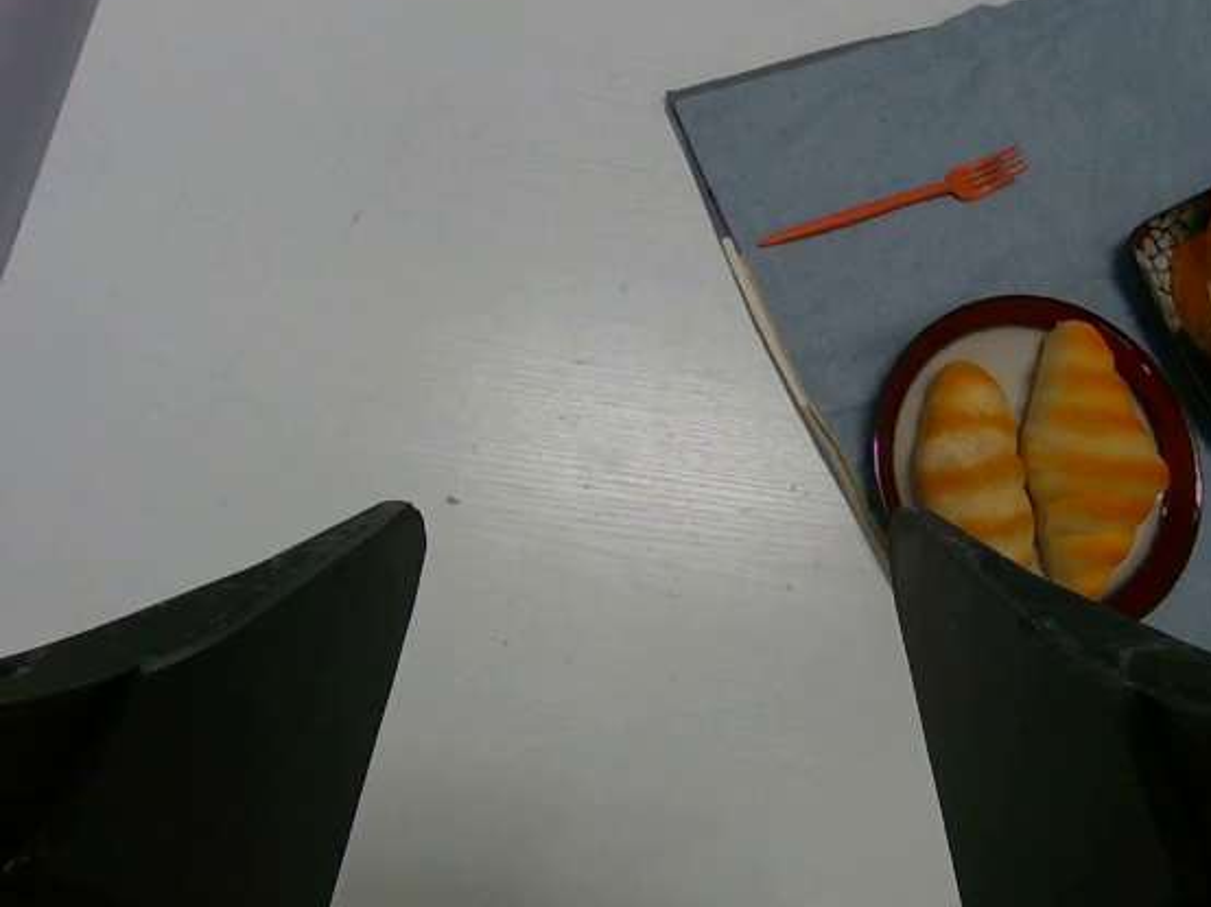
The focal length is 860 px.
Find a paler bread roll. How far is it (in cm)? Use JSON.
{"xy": [969, 473], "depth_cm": 45.7}
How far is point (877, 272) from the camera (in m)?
0.52
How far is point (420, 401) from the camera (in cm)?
47.0
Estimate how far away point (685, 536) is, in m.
0.47
